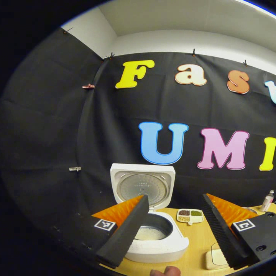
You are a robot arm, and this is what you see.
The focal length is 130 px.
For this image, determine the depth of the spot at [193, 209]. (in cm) ~59.9 cm
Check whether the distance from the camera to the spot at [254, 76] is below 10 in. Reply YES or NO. NO
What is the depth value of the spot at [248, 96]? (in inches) ~22.6 in
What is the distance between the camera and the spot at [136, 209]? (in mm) ~104 mm
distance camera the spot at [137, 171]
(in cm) ~41.2 cm
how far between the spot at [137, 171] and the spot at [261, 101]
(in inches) ~40.2 in
